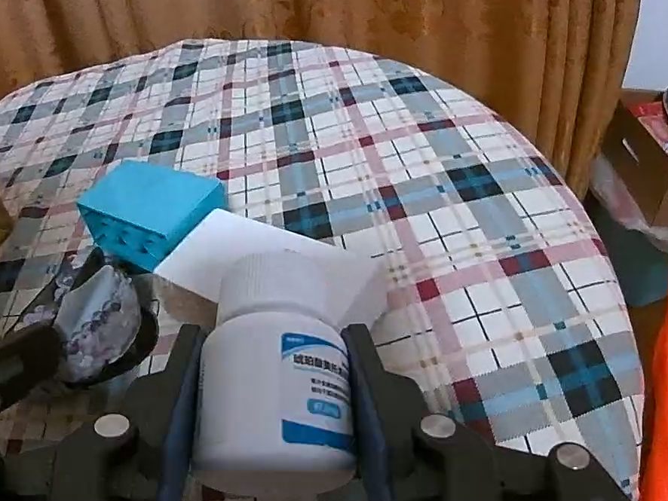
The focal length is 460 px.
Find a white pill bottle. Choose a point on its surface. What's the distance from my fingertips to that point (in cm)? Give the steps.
Where the fingertips would meet: pixel (273, 345), depth ≈ 12.9 cm
White pill bottle: pixel (274, 394), depth ≈ 8.7 cm
Ahead = object depth − fingertip depth = 8.7 − 12.9 = -4.2 cm
Right of the fingertips ≈ 0.0 cm
Down from the fingertips ≈ -0.2 cm
Distance = √(ahead² + right² + down²) = √((-4.2)² + 0.0² + (-0.2)²) = 4.2 cm
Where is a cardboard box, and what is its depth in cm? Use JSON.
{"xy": [648, 169], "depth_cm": 60.8}
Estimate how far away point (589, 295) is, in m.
0.140
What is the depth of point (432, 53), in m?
0.657
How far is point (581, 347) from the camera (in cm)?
12.6
